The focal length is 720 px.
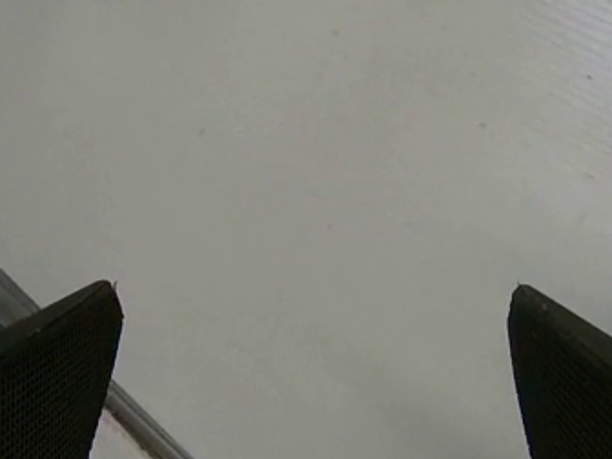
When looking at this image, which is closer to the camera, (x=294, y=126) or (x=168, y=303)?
(x=294, y=126)

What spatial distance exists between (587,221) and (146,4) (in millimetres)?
360

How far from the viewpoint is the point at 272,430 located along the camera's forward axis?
474 mm

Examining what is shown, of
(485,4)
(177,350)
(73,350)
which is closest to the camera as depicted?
(73,350)

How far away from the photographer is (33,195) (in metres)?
0.612

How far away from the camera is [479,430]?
0.396 metres

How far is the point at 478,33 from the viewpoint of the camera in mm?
399

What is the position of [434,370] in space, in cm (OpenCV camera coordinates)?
(7.5, 8.2, 41.1)

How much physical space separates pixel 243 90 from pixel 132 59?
0.113 metres

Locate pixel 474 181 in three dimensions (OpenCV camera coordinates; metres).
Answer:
(0.096, -0.027, 0.399)

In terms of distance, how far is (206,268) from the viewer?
506 mm

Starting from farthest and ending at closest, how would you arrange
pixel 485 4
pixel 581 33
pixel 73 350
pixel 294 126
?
pixel 294 126, pixel 485 4, pixel 581 33, pixel 73 350

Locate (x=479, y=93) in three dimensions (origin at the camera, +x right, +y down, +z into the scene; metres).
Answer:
(0.099, -0.077, 0.398)

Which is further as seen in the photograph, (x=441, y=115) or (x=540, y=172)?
(x=441, y=115)

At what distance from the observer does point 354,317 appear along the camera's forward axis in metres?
0.441

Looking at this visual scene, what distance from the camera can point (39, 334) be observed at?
0.370ft

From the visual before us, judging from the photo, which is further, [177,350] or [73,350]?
[177,350]

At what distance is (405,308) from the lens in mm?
422

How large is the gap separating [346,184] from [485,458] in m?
0.179

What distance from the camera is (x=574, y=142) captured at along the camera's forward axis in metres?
0.369

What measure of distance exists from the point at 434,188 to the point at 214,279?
0.175m

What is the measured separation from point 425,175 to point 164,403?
10.20 inches

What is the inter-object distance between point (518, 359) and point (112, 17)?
0.502 metres
